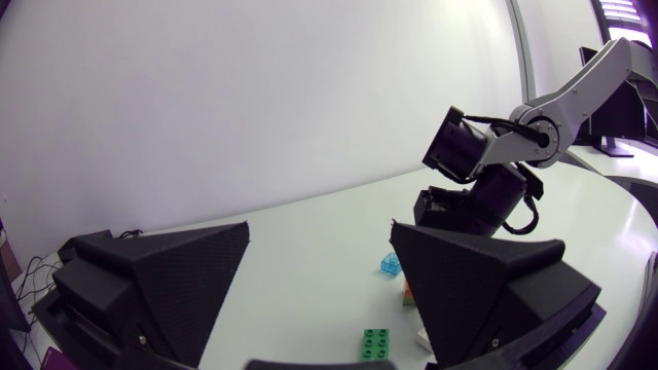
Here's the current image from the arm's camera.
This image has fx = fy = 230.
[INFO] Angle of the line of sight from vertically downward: 70 deg
